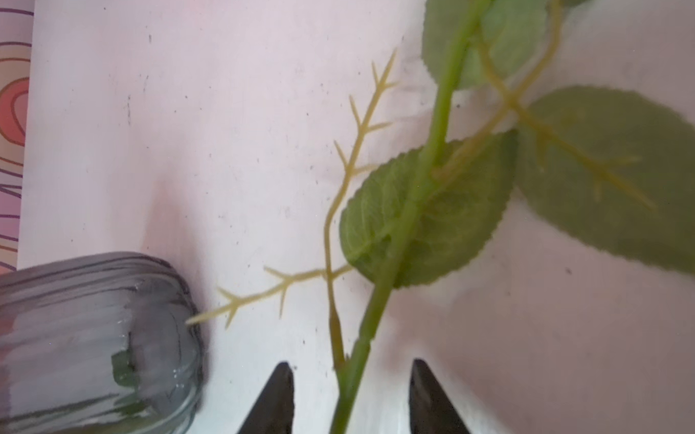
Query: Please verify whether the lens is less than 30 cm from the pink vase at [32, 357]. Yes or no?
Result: yes
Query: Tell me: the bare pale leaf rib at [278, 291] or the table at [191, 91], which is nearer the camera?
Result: the bare pale leaf rib
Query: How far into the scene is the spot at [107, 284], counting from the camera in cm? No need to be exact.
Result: 16 cm
